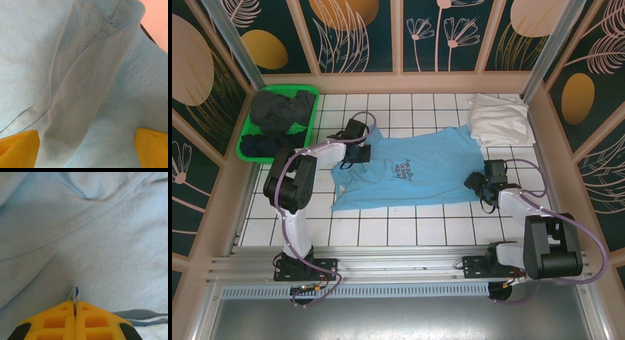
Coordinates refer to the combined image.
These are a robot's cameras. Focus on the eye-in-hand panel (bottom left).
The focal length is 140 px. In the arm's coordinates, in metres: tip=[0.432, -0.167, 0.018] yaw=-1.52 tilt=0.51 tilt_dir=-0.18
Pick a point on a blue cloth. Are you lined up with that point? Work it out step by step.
Blue cloth: pixel (76, 294)
Where the gripper would land: (72, 304)
Gap right in the image ≈ 0.002 m
Gap up in the image ≈ 0.009 m
Image right, in the arm's axes = (cos(yaw), sin(yaw)) = (cos(-1.52), sin(-1.52)) = (0.051, -0.999)
Image up, in the arm's axes = (-sin(yaw), cos(yaw)) = (0.999, 0.051)
Move = gap right × image right + gap up × image up = 0.002 × (0.051, -0.999) + 0.009 × (0.999, 0.051) = (0.009, -0.002) m
New position = tip + move = (0.432, -0.167) + (0.009, -0.002) = (0.441, -0.169) m
Distance to move = √(0.009² + (-0.002)²) = 0.009 m
Lined up (within 0.02 m)? 0.009 < 0.02, so yes
